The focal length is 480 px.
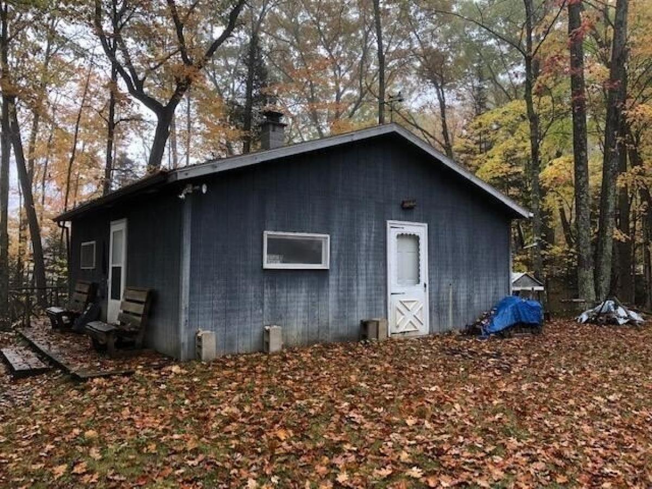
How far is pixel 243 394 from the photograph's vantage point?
5.29 metres

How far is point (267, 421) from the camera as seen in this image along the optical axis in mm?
4543

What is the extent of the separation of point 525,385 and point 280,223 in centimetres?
420

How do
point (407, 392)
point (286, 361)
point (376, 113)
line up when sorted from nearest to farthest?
point (407, 392), point (286, 361), point (376, 113)

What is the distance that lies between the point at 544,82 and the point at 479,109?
634 centimetres

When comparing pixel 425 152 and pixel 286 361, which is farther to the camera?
pixel 425 152

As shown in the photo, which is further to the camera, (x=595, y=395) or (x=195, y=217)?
(x=195, y=217)

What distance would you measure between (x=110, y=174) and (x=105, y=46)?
185 inches

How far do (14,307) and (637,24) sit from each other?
1959 cm

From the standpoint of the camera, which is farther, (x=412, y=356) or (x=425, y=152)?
(x=425, y=152)

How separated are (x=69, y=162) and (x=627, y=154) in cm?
2210

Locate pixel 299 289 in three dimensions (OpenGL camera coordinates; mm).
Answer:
(-439, -740, -7762)

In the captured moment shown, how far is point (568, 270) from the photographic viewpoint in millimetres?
18531

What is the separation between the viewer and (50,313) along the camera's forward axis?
32.4ft

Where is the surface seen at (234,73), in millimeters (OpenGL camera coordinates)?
(-4117, 7684, -21391)

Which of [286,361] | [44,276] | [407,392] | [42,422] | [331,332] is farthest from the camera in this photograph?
[44,276]

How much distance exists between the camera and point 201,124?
2122 centimetres

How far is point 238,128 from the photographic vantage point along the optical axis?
19078mm

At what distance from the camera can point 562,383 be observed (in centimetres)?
609

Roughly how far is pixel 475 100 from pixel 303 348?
1754 cm

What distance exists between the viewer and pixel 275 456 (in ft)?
12.7

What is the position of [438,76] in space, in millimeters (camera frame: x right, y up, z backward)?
(4922, 7341, -20766)

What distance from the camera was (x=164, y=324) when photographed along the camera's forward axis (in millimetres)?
7137
